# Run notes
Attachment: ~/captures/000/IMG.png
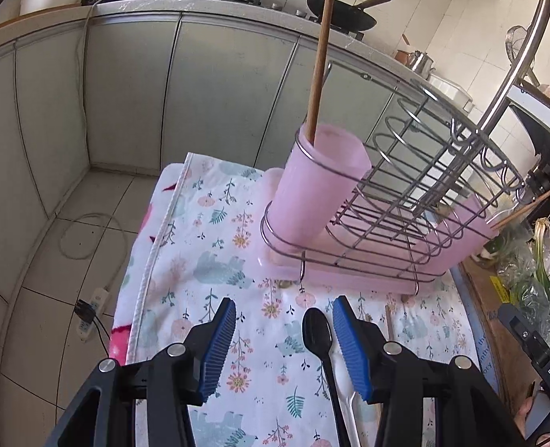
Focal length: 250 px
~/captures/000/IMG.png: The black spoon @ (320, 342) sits 228 mm from the camera.
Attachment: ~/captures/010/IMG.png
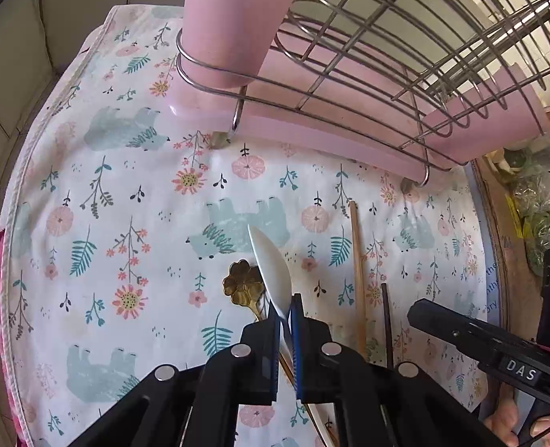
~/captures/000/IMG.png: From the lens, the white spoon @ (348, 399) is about 198 mm away.
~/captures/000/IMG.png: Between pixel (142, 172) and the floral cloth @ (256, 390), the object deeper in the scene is pixel (142, 172).
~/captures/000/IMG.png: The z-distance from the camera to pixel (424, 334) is 279 mm.
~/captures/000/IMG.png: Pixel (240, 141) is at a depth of 901 mm.
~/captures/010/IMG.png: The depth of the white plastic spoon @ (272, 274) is 118 mm.
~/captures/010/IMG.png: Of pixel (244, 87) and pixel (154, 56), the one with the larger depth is pixel (154, 56).
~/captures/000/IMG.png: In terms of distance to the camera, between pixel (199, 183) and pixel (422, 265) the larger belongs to pixel (199, 183).
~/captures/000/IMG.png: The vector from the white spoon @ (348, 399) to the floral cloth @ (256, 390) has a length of 98 mm.
